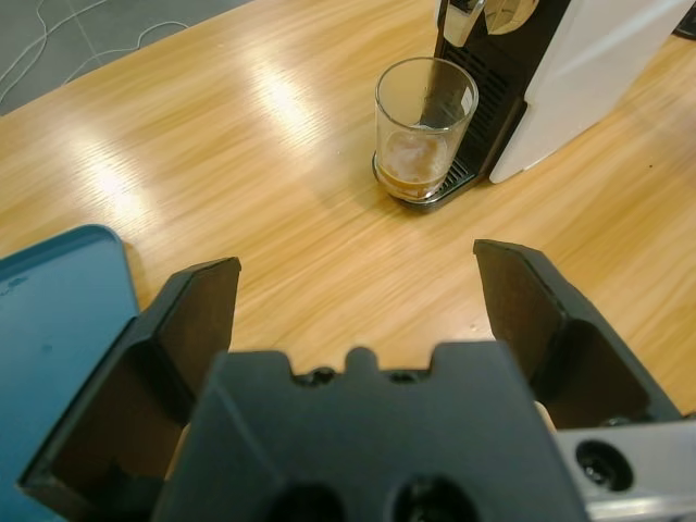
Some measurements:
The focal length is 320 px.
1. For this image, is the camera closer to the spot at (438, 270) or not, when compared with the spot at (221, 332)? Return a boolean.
false
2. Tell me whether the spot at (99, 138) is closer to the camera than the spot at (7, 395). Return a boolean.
false
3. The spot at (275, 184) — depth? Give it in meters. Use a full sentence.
Relative to the camera, the spot at (275, 184) sits at a depth of 0.332 metres.
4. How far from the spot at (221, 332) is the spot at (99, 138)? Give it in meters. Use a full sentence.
The spot at (99, 138) and the spot at (221, 332) are 0.387 metres apart.
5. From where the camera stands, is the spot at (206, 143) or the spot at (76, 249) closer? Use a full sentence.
Of the spot at (206, 143) and the spot at (76, 249), the one in front from the camera's view is the spot at (76, 249).
